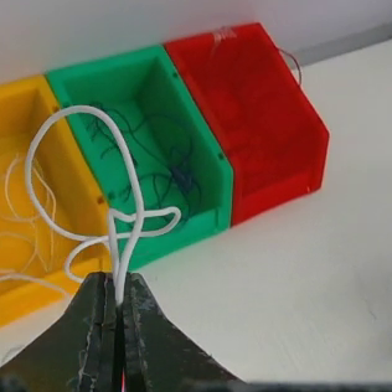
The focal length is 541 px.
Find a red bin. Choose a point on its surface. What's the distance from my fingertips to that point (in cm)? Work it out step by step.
Where the fingertips would meet: pixel (121, 284), depth: about 14.9 cm
Red bin: pixel (251, 115), depth: about 58.8 cm
Ahead = object depth - fingertip depth = 58.8 - 14.9 = 43.9 cm
Right of the fingertips: about 13.7 cm
Down from the fingertips: about -12.9 cm
Straight-line distance = sqrt(ahead^2 + right^2 + down^2) = sqrt(43.9^2 + 13.7^2 + (-12.9)^2) = 47.8 cm
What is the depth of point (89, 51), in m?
0.461
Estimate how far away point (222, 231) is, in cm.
54.1
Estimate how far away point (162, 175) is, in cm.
53.4
